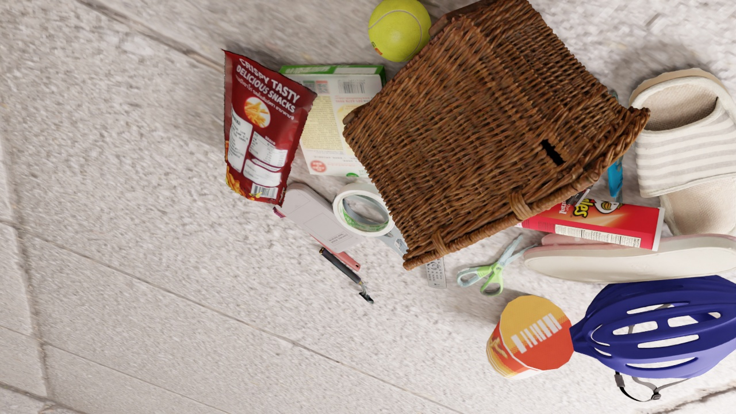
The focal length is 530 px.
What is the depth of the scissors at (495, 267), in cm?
83.9
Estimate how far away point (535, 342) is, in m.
0.839
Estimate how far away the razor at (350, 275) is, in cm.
94.5
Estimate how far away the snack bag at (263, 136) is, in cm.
69.4
